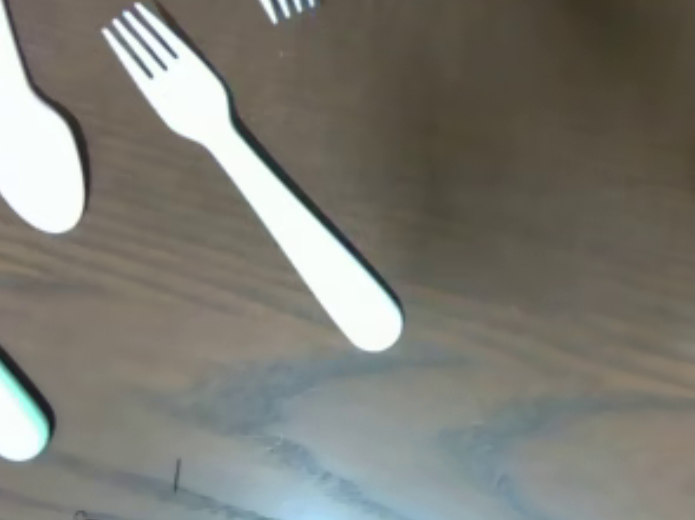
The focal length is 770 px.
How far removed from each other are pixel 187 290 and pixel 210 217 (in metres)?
0.03

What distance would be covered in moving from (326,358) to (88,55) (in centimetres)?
15.2

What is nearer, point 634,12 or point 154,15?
point 634,12

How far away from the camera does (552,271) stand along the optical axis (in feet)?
0.97

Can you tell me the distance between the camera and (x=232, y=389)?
30.8 cm

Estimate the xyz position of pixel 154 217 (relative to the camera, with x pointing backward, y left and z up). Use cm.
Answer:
(-31.6, 7.3, 1.6)

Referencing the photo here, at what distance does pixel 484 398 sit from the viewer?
0.970 ft

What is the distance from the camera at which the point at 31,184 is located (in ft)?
1.05

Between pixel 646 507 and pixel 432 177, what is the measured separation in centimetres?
15.7

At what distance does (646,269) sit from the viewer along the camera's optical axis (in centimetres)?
29.1

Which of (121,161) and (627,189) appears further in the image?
(121,161)

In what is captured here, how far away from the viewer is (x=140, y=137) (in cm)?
32.0

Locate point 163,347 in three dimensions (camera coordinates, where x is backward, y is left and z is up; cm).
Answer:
(-31.2, 7.0, -3.4)

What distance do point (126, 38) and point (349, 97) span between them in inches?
3.54

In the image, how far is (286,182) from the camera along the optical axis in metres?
0.31

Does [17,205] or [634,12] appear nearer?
[634,12]

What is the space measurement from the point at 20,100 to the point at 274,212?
108mm

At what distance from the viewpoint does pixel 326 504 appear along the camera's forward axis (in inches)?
11.82

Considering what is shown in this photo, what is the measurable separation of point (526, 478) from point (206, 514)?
0.13m

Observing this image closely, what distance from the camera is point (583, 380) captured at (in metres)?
0.29

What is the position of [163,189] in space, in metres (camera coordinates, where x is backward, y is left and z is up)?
(-0.317, 0.070, 0.027)
